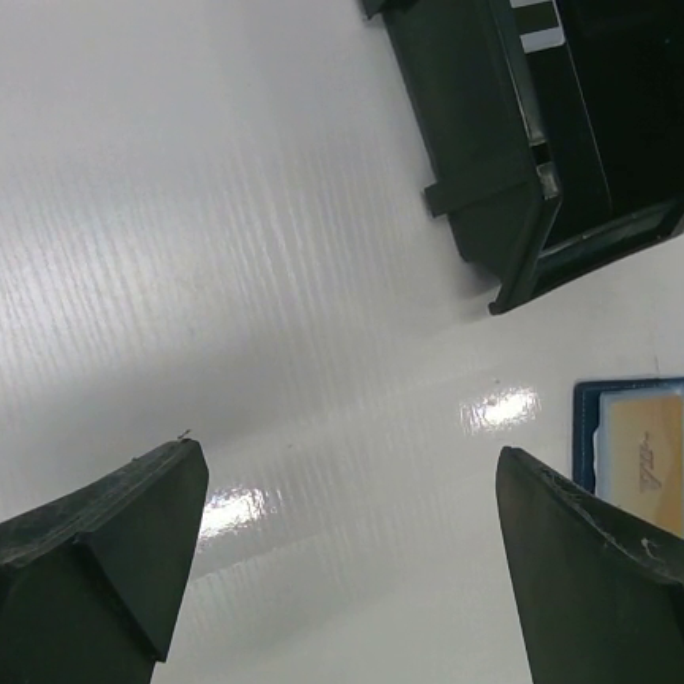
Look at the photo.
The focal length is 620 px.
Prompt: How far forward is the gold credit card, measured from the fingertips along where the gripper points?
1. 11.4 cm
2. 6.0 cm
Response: 1

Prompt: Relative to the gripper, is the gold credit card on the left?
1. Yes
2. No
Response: 2

